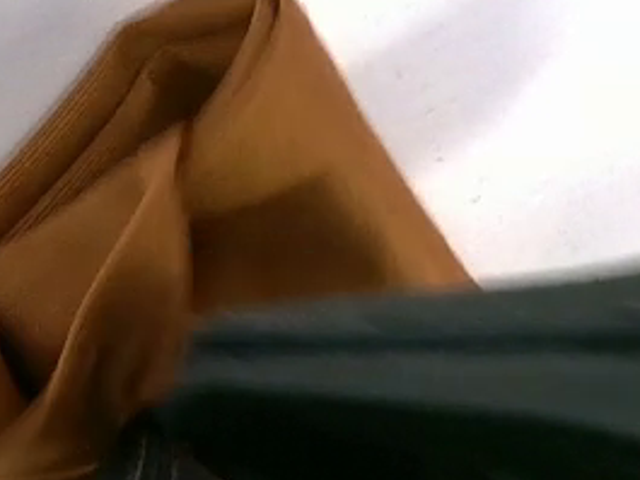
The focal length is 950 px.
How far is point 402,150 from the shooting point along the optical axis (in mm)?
193

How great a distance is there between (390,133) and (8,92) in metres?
0.080

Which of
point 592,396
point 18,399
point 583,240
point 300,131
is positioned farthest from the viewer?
point 583,240

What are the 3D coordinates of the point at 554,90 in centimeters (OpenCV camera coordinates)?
(5.1, -3.2, 22.1)

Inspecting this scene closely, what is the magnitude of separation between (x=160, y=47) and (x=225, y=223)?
1.15 inches

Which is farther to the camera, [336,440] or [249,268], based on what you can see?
[249,268]

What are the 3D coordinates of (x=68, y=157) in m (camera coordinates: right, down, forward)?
(-0.038, -0.012, 0.142)

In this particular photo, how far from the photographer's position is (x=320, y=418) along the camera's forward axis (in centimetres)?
9.7

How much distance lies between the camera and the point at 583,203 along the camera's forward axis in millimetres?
240

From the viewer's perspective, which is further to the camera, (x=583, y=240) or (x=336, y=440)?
(x=583, y=240)

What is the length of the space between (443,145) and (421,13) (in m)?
0.028

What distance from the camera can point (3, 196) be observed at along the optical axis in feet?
0.444

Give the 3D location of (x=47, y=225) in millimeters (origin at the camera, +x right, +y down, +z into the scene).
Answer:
(-40, -2, 135)

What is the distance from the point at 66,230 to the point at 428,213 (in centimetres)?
9.0

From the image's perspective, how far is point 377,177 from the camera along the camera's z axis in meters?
0.173

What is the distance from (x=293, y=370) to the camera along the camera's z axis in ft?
0.317

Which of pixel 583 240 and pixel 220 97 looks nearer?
pixel 220 97

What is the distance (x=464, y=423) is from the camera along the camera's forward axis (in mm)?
88

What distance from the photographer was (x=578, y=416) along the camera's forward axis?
3.20 inches

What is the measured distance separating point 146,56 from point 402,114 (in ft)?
0.198

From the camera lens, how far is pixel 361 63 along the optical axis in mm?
180

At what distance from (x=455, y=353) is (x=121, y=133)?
7.3cm

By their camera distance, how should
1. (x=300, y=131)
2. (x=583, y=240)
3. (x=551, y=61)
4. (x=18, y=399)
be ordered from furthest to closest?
(x=583, y=240), (x=551, y=61), (x=300, y=131), (x=18, y=399)
